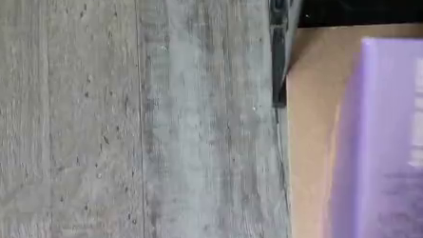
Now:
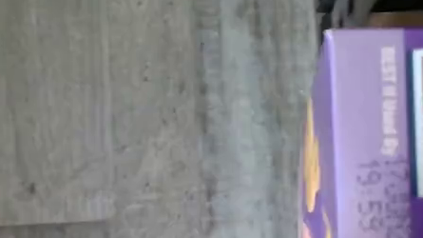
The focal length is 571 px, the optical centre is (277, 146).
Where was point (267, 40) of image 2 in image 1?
[218, 54]
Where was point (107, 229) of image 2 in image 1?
out of view
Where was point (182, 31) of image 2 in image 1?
[127, 44]
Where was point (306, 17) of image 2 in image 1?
[260, 30]
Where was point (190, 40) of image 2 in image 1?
[136, 53]
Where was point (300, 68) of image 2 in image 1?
[253, 83]
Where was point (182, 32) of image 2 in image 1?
[127, 45]
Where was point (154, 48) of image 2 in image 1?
[97, 61]
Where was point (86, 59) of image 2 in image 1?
[23, 73]
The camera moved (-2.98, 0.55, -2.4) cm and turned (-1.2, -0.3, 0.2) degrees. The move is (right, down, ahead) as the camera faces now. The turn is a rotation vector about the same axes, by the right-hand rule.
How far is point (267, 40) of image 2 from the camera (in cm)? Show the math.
Match in image 1: (218, 54)
Lens distortion: small
Corrected for the turn = (218, 54) rotated by (1.2, 0.3, -0.2) degrees = (220, 42)
Parallax in x = 220 − 267 = -47 px
Pixels from centre = 220 − 277 = -57 px
Depth = (focal length × move right − pixels from centre × move ahead) / parallax = (571 × (-2.98) − (-57) × (-2.4)) / (-47) = (-1701.58 − 136.8) / (-47) = -1838.38 / (-47) = 39.1 cm
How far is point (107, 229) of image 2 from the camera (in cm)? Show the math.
Match in image 1: out of view, so can't triangulate
Depth by eye ≈ 38.2 cm
